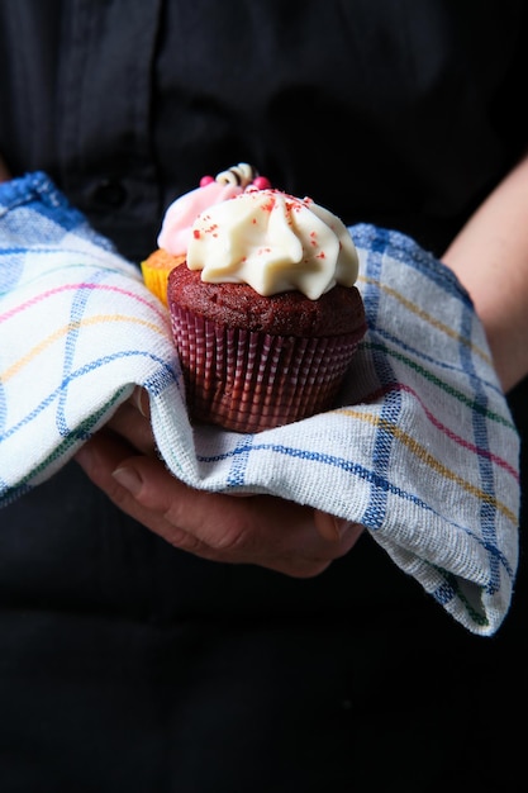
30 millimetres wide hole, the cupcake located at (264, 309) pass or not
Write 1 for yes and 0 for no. 0
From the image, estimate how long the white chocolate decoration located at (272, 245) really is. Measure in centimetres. My estimate is 5.6 centimetres.
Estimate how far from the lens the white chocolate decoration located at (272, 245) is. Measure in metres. Its depth is about 0.460 metres.
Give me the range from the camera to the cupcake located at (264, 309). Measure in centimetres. Maybe 45.9 centimetres.
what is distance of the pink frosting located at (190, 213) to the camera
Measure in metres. 0.519 metres, roughly.
